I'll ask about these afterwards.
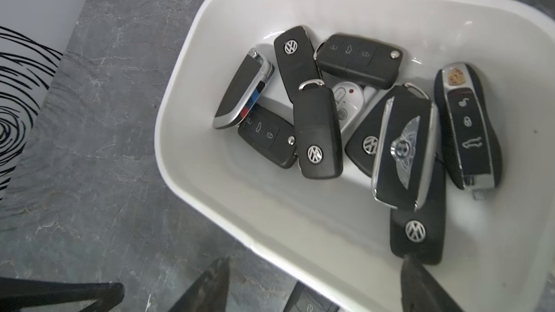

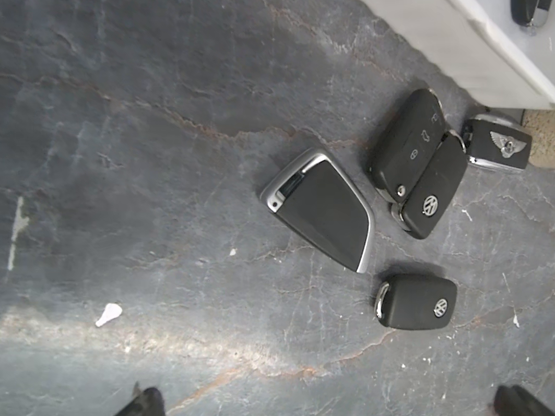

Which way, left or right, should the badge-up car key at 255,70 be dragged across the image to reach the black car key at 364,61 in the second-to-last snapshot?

right

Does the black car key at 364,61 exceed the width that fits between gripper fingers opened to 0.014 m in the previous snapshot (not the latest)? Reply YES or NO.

YES

